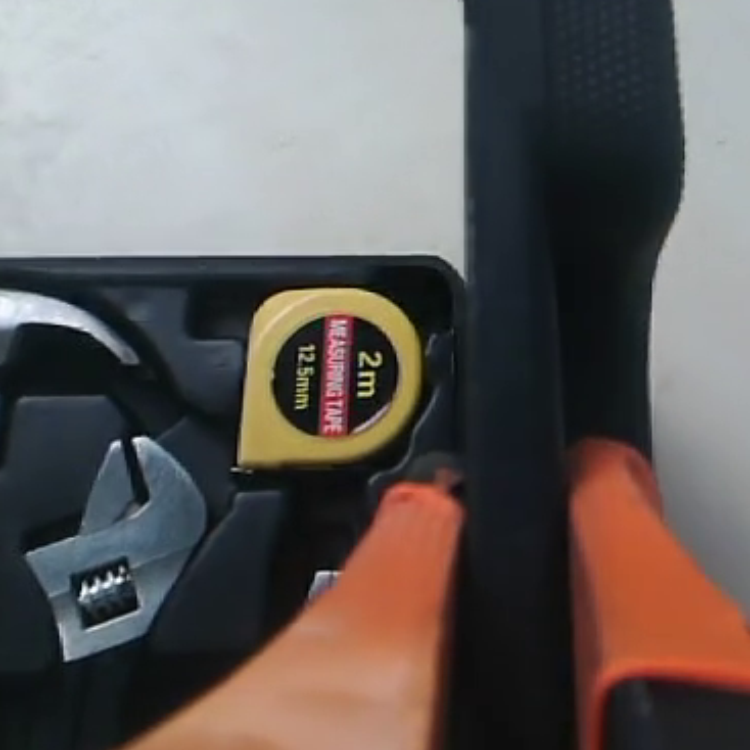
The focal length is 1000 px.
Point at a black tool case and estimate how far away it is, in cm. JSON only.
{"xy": [27, 714], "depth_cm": 29.9}
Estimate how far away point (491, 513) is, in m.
0.100
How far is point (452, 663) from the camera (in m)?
0.095
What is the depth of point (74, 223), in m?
0.384
